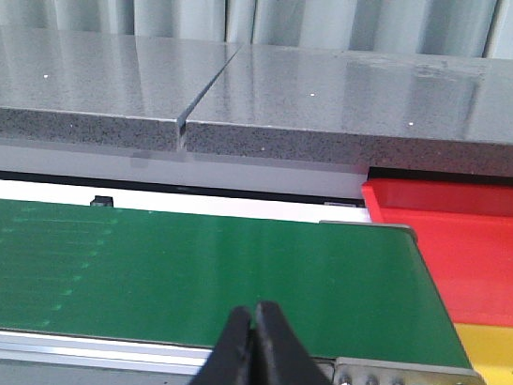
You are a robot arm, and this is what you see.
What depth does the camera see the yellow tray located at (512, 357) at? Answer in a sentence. The estimated depth of the yellow tray from the camera is 34.0 centimetres.
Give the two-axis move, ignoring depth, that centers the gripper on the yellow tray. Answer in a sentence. To center the yellow tray on the tool axis, the gripper moves 18.7 centimetres to the right and 14.6 centimetres down.
